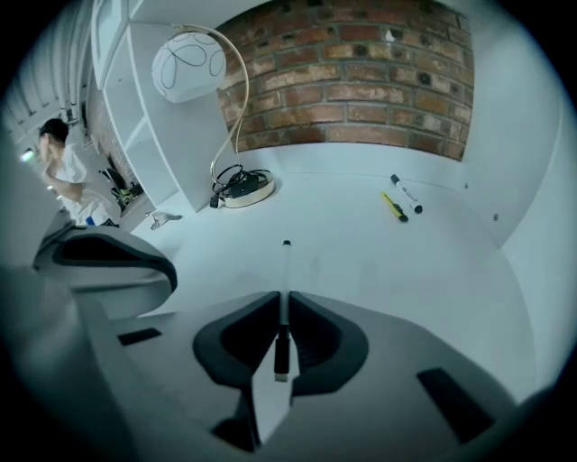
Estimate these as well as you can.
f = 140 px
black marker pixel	x=407, y=193
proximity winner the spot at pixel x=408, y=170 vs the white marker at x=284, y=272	The white marker at x=284, y=272
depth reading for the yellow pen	0.206 m
